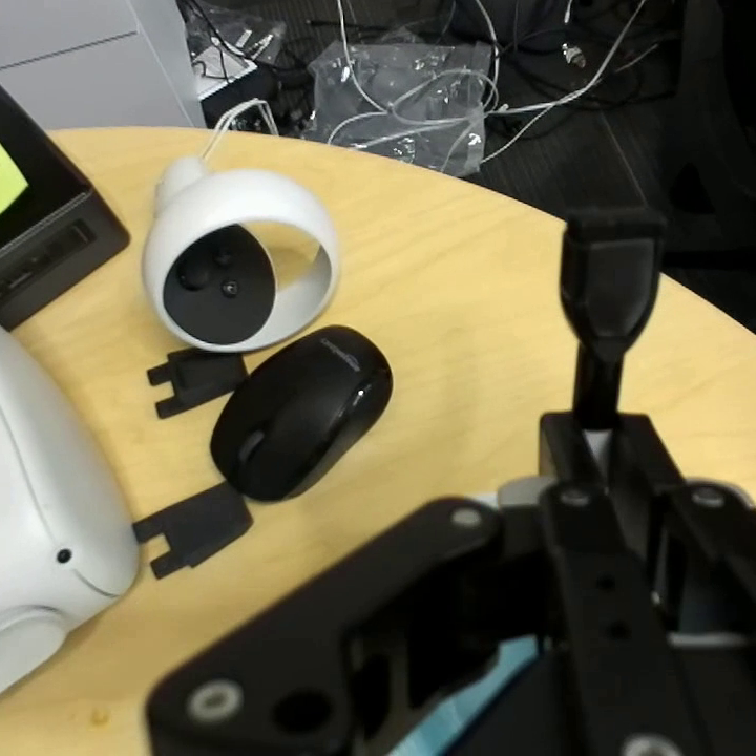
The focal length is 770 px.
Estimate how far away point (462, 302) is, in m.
0.409
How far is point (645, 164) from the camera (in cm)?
133.0
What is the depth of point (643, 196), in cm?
130.1
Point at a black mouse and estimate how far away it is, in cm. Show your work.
Pixel: (305, 405)
Edge pixels: (229, 482), (370, 341)
Size in pixels = √((370 - 229)² + (482 - 341)²) = 199 px
Real size ≈ 9.3 cm
Depth = focal length · real size / size in pixels = 770 · 9.3 / 199 = 36.0 cm
